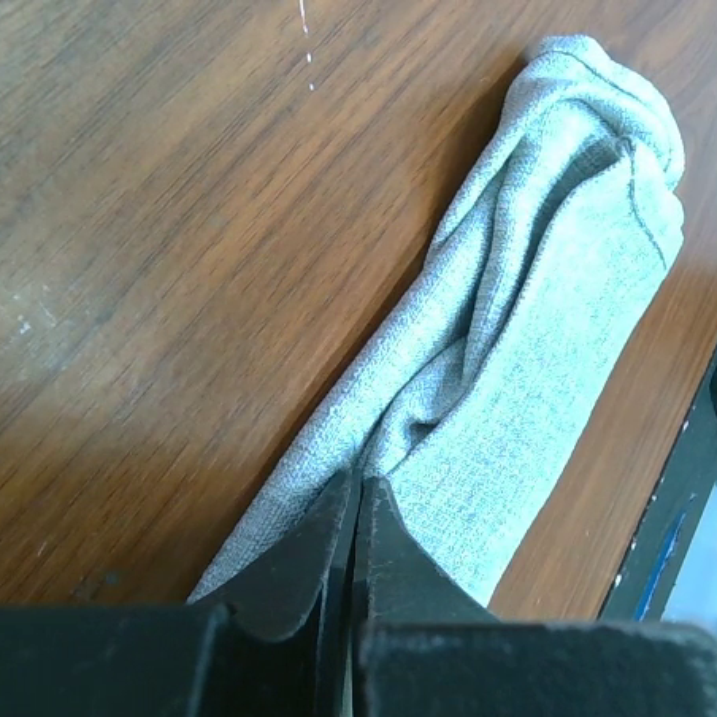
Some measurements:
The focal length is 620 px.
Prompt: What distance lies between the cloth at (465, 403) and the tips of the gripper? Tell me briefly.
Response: 0.033 m, roughly.

